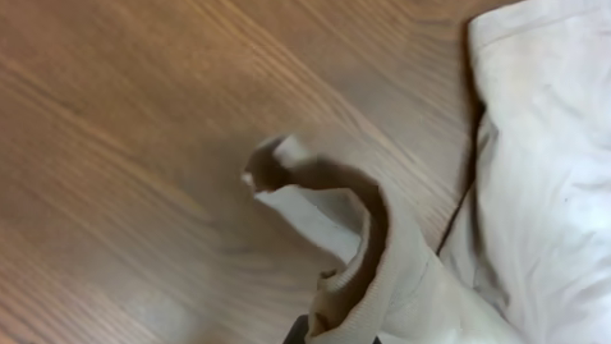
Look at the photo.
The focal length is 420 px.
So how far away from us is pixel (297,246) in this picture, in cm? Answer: 39.3
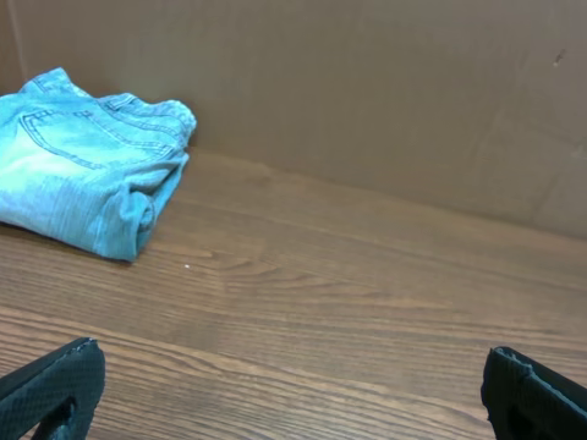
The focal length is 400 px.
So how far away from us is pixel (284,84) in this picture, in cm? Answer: 55.1
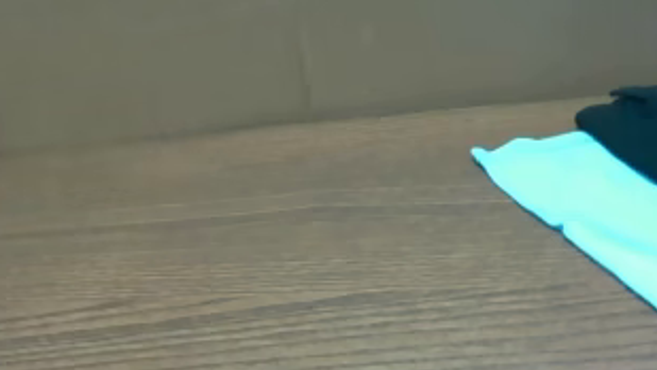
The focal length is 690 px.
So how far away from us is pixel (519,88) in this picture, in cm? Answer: 62.0
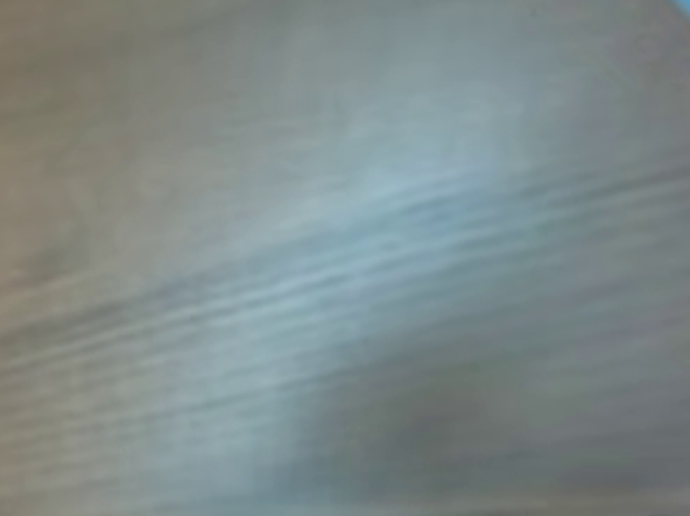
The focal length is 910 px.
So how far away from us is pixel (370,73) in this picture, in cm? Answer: 38.7
